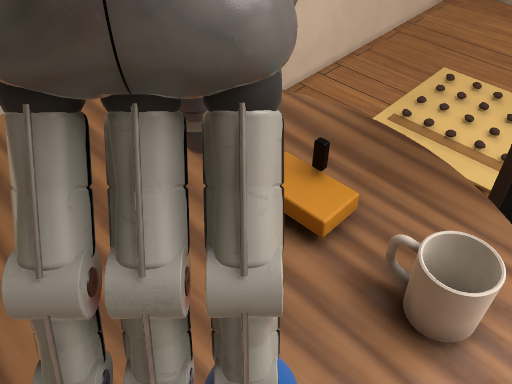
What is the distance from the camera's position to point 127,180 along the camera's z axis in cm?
14.3

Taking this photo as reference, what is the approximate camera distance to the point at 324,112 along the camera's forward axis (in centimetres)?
84.6

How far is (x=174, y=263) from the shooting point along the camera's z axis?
14.8 cm

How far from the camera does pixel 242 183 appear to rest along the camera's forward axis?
0.140 meters

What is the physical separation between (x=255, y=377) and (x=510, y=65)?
9.160 feet

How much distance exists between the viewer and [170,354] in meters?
0.160

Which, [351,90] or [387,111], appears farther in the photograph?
[351,90]

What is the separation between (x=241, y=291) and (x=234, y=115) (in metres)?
0.052

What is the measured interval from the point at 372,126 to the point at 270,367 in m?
0.698

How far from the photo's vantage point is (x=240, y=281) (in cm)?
14.6

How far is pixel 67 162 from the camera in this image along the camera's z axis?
0.146 metres

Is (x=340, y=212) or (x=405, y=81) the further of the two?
(x=405, y=81)

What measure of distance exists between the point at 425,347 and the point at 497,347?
0.077 metres

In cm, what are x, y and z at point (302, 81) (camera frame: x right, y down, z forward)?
(22.9, -54.4, 240.0)

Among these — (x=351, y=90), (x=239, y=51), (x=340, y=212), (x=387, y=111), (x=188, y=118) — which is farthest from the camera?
(x=351, y=90)

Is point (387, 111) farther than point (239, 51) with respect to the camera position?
Yes

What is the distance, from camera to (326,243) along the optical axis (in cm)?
62.6

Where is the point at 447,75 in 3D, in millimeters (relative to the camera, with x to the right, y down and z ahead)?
(920, -560, 2343)

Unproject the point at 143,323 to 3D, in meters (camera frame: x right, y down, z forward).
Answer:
(-0.035, 0.040, 0.150)

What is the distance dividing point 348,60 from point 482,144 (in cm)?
89.6

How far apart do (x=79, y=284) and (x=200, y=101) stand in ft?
0.473

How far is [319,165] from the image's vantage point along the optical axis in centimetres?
64.1

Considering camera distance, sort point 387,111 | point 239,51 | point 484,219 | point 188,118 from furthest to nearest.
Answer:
point 387,111, point 484,219, point 188,118, point 239,51
